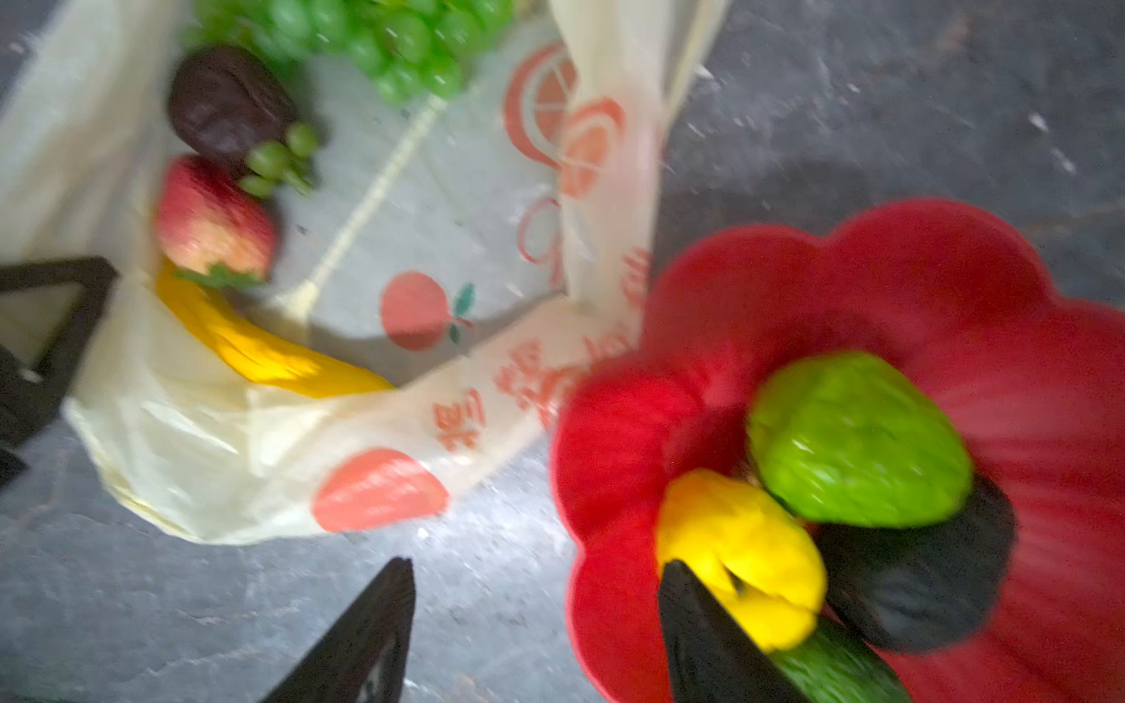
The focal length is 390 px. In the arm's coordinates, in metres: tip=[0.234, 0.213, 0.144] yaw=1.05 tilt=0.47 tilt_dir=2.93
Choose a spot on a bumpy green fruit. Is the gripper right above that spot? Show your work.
Bumpy green fruit: pixel (852, 438)
Spot straight below the gripper: (561, 466)
Offset right in the picture ~ 0.110 m
Offset up in the picture ~ 0.018 m
Picture right, in the arm's axes = (cos(yaw), sin(yaw)) = (cos(1.05), sin(1.05)) = (0.498, 0.867)
Picture up, in the arm's axes = (-sin(yaw), cos(yaw)) = (-0.867, 0.498)
Move = offset right * picture right + offset up * picture up = 0.110 * (0.498, 0.867) + 0.018 * (-0.867, 0.498) = (0.039, 0.104) m
Goal = tip + move = (0.234, 0.213) + (0.039, 0.104) = (0.273, 0.317) m
Length of the move = sqrt(0.039**2 + 0.104**2) = 0.111 m
Lined up (within 0.02 m)? 0.111 >= 0.02, so no
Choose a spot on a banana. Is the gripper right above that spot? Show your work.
Banana: pixel (262, 347)
Spot straight below the gripper: (561, 466)
Offset right in the picture ~ -0.170 m
Offset up in the picture ~ 0.050 m
Picture right, in the arm's axes = (cos(yaw), sin(yaw)) = (cos(1.05), sin(1.05)) = (0.498, 0.867)
Picture up, in the arm's axes = (-sin(yaw), cos(yaw)) = (-0.867, 0.498)
Move = offset right * picture right + offset up * picture up = -0.170 * (0.498, 0.867) + 0.050 * (-0.867, 0.498) = (-0.128, -0.122) m
Goal = tip + move = (0.234, 0.213) + (-0.128, -0.122) = (0.106, 0.091) m
Length of the move = sqrt((-0.128)**2 + (-0.122)**2) = 0.177 m
Lined up (within 0.02 m)? 0.177 >= 0.02, so no
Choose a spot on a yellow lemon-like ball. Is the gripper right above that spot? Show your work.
Yellow lemon-like ball: pixel (742, 541)
Spot straight below the gripper: (561, 466)
Offset right in the picture ~ 0.072 m
Offset up in the picture ~ -0.022 m
Picture right, in the arm's axes = (cos(yaw), sin(yaw)) = (cos(1.05), sin(1.05)) = (0.498, 0.867)
Picture up, in the arm's axes = (-sin(yaw), cos(yaw)) = (-0.867, 0.498)
Move = offset right * picture right + offset up * picture up = 0.072 * (0.498, 0.867) + (-0.022) * (-0.867, 0.498) = (0.055, 0.051) m
Goal = tip + move = (0.234, 0.213) + (0.055, 0.051) = (0.289, 0.264) m
Length of the move = sqrt(0.055**2 + 0.051**2) = 0.075 m
Lined up (within 0.02 m)? 0.075 >= 0.02, so no
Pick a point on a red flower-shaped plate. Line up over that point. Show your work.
Red flower-shaped plate: pixel (913, 273)
Spot straight below the gripper: (561, 466)
Offset right in the picture ~ 0.154 m
Offset up in the picture ~ 0.080 m
Picture right, in the arm's axes = (cos(yaw), sin(yaw)) = (cos(1.05), sin(1.05)) = (0.498, 0.867)
Picture up, in the arm's axes = (-sin(yaw), cos(yaw)) = (-0.867, 0.498)
Move = offset right * picture right + offset up * picture up = 0.154 * (0.498, 0.867) + 0.080 * (-0.867, 0.498) = (0.007, 0.173) m
Goal = tip + move = (0.234, 0.213) + (0.007, 0.173) = (0.241, 0.386) m
Length of the move = sqrt(0.007**2 + 0.173**2) = 0.173 m
Already lined up (within 0.02 m)? 0.173 >= 0.02, so no
